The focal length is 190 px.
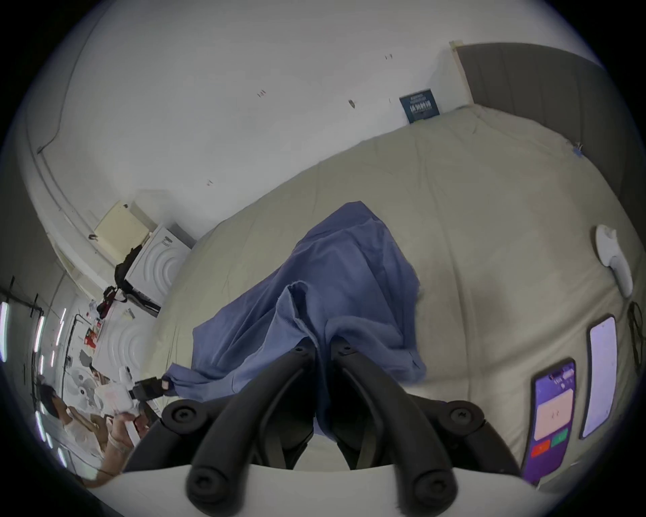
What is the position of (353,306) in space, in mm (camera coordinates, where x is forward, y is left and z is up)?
(279, -45, -71)

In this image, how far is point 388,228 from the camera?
35.9 centimetres

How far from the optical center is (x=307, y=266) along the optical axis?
385 mm

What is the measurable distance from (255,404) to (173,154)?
1467 millimetres

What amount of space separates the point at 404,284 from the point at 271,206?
0.69 metres

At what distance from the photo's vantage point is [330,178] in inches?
25.72

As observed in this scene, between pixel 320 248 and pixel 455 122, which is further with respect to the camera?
pixel 455 122

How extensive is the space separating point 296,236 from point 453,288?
15.83 inches

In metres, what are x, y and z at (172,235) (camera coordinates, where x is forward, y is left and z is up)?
(1.258, 1.248, 0.198)

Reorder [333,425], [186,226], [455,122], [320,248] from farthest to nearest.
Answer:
[186,226]
[455,122]
[320,248]
[333,425]

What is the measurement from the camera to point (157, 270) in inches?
42.47

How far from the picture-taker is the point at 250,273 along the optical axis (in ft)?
1.76

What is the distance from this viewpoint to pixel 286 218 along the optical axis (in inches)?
24.72

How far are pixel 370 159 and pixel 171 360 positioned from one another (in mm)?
1059

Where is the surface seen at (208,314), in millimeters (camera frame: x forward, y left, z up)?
(534, 371, -181)

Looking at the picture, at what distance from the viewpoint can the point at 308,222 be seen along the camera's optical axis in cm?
53.2

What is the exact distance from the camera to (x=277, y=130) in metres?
0.81

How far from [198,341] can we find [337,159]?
87.3 cm

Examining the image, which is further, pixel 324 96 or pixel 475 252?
pixel 324 96

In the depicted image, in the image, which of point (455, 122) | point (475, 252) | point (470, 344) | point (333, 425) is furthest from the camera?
point (455, 122)

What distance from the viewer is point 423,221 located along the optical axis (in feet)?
1.05

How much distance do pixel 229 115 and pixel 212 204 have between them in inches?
25.52

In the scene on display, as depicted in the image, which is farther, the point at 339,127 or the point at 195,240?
the point at 195,240
